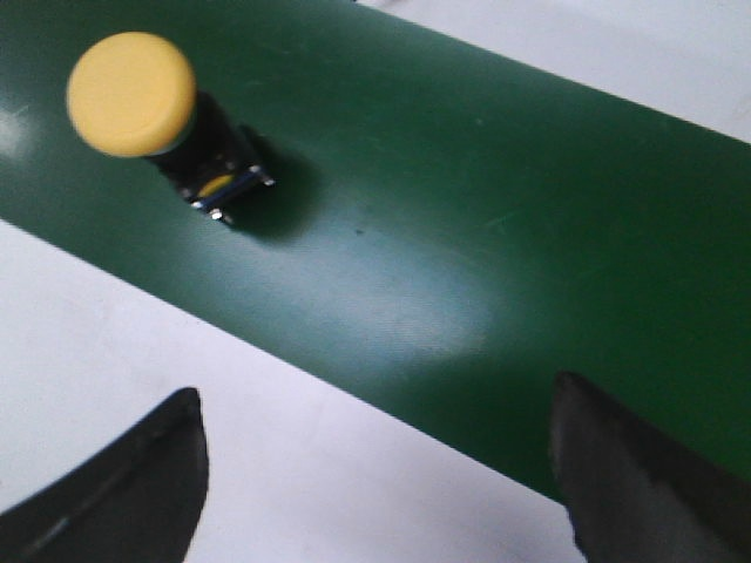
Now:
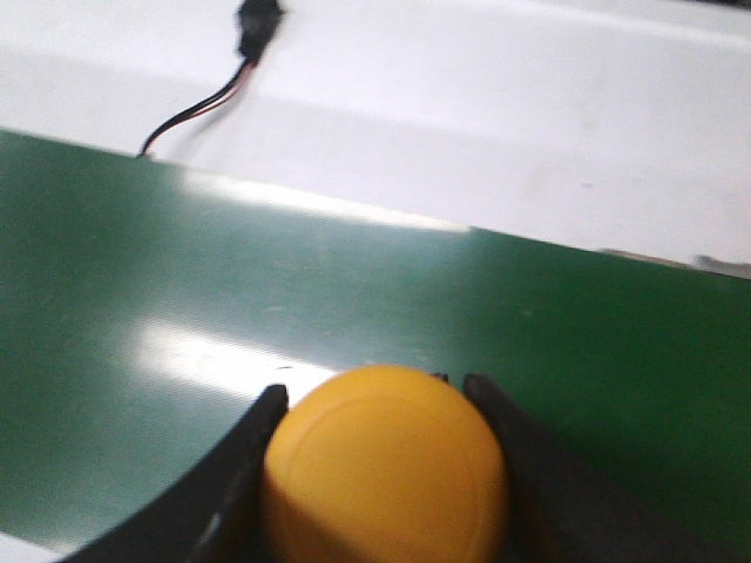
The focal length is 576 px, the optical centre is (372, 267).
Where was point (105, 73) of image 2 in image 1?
out of view
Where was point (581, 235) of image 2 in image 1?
out of view
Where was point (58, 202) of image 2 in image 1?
[298, 40]
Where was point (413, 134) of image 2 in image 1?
[632, 39]
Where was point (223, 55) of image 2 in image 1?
out of view
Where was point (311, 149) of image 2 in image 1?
[520, 37]
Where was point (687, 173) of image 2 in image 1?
out of view
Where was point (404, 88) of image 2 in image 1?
out of view
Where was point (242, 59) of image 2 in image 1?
out of view
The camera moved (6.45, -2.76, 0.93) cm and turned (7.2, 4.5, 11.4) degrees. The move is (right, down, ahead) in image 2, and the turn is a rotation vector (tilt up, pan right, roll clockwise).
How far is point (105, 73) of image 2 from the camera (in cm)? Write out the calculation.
Match in image 1: out of view, so can't triangulate
Depth ≈ 33.9 cm
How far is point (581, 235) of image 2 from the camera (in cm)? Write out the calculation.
Match in image 1: out of view, so can't triangulate
Depth ≈ 28.5 cm
